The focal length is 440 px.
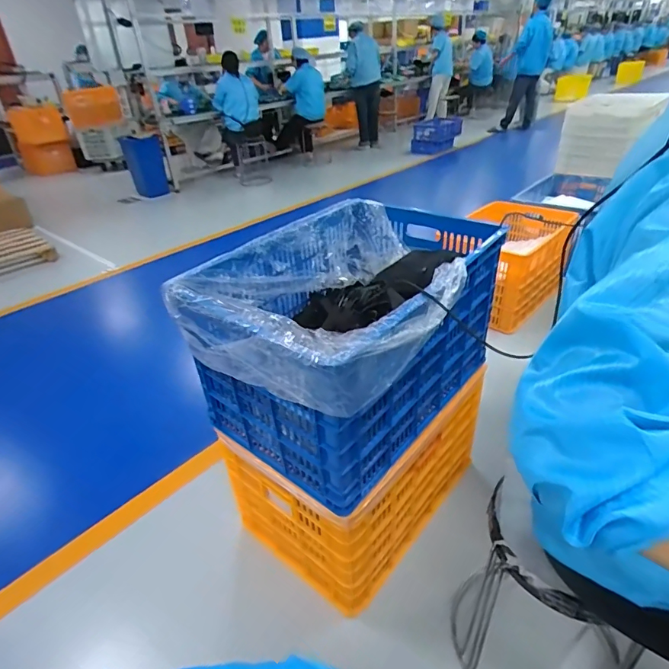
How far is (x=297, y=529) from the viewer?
3.648ft

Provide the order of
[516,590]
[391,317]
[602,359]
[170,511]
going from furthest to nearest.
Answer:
[170,511], [516,590], [391,317], [602,359]

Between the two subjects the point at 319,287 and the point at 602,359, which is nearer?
the point at 602,359

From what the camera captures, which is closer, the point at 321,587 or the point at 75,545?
the point at 321,587

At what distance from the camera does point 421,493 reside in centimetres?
120.5

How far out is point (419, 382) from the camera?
3.178 feet

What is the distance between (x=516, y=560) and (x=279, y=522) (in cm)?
63.2

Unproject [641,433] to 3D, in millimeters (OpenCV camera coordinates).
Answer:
(230, 74, 332)

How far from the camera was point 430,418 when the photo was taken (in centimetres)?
109.0

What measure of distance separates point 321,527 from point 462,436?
505mm

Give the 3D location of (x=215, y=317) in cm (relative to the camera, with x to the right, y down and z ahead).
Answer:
(-22.6, -3.3, 84.3)

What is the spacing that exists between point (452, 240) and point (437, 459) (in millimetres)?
592

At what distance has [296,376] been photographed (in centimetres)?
71.7

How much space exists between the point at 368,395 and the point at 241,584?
0.828m

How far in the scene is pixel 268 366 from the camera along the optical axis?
747mm

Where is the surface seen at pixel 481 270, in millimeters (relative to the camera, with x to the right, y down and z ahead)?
(336, -147, 1015)

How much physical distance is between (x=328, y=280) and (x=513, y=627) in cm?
98.9

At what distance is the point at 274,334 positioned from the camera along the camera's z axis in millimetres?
724

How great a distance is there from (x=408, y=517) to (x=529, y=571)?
18.64 inches

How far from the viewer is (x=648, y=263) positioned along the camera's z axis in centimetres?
37.4

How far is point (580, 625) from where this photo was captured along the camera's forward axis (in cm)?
101.4

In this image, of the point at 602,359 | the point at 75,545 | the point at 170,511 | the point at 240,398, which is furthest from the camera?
the point at 170,511

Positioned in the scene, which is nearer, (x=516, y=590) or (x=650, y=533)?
(x=650, y=533)
